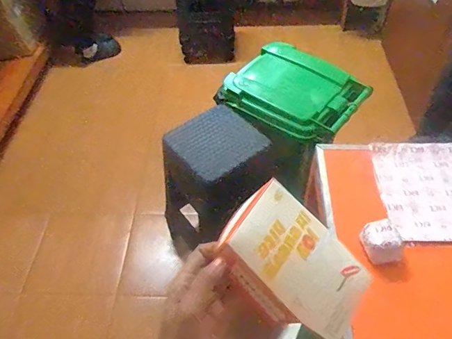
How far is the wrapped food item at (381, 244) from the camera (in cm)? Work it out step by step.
Opposite edges: (372, 221), (391, 263)
Actual size ≈ 9.0 cm
Apparent size = √((391 - 372)² + (263 - 221)²) = 46 px
Focal length ≈ 400 px
Depth = focal length · actual size / apparent size = 400 · 9.0 / 46 = 78.3 cm
